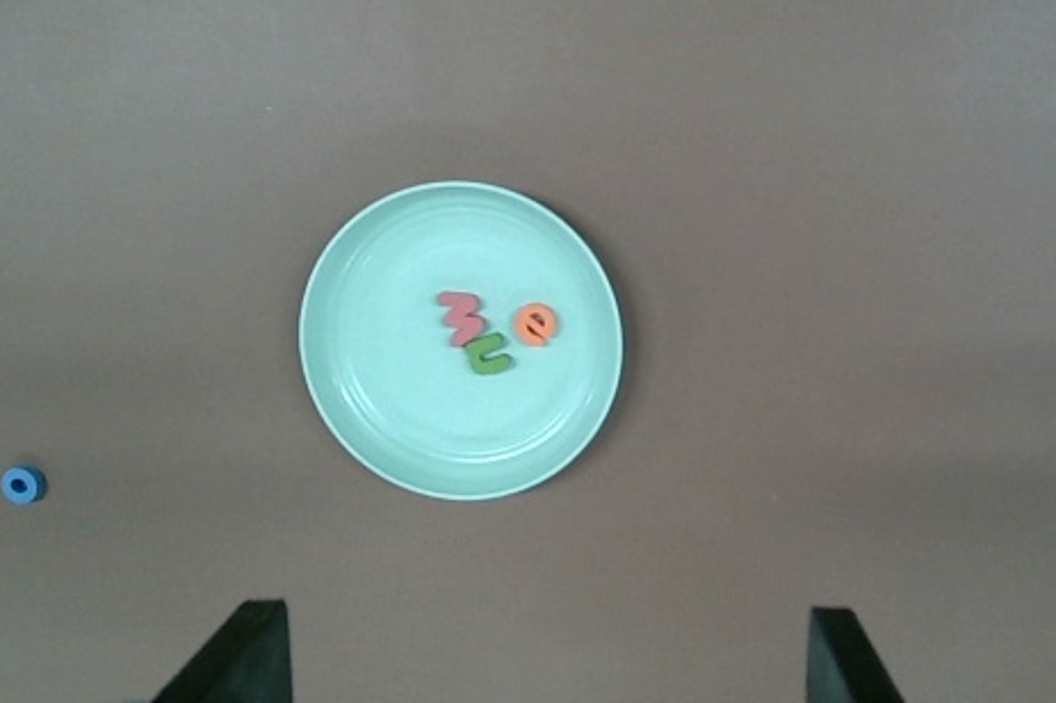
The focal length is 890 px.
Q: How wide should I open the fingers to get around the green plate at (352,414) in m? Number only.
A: 0.200
